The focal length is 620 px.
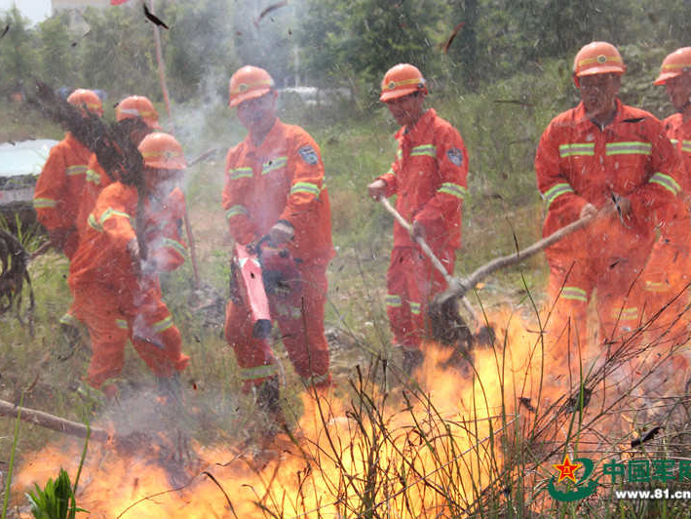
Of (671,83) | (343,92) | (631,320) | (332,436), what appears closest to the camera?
(332,436)

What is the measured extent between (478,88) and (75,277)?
545cm

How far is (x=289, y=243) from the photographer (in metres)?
4.21

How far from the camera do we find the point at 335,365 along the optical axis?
16.5 feet

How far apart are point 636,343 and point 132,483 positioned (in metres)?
2.54

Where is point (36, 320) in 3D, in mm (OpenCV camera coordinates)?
(-2495, 492, 5033)

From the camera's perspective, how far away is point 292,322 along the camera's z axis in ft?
14.2

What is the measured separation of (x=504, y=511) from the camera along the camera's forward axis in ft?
6.79

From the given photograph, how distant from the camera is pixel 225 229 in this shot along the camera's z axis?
6.45m

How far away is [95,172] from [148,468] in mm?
2178

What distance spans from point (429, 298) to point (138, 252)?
2040 millimetres

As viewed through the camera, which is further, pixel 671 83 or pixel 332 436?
pixel 671 83

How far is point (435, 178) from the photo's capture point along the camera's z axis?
4.64 metres

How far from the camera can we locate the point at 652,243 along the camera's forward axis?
4.06m

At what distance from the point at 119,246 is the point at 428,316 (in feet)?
6.84

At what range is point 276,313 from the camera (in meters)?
4.25

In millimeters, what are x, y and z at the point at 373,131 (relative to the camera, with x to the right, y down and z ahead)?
(324, -1467, 7117)

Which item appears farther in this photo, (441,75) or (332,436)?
(441,75)

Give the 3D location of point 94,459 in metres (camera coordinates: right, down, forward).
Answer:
(-1.41, 1.11, 3.48)

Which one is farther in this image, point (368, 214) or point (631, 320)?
point (368, 214)

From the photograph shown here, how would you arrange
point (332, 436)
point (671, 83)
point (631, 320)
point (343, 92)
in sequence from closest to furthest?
point (332, 436) → point (631, 320) → point (671, 83) → point (343, 92)

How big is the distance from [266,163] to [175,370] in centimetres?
157

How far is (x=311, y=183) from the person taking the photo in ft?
13.8
